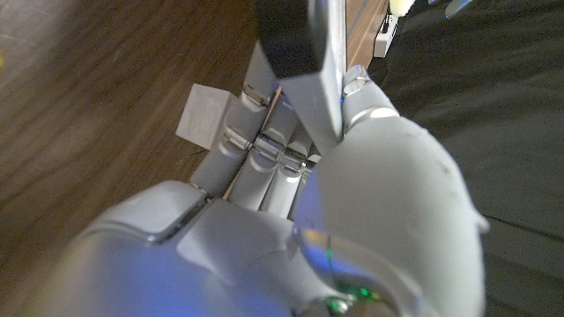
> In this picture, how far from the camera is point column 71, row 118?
0.140 metres.
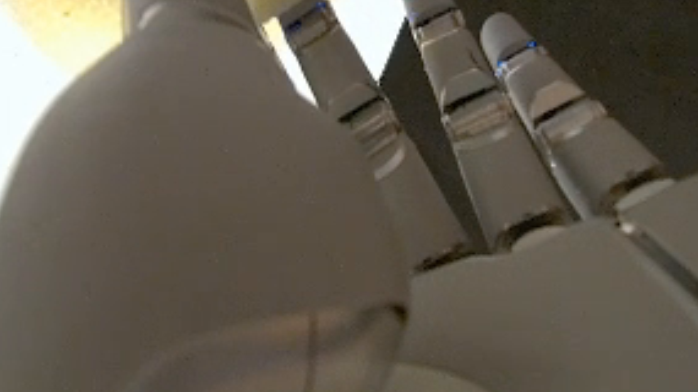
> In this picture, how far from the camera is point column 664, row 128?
0.555 metres.
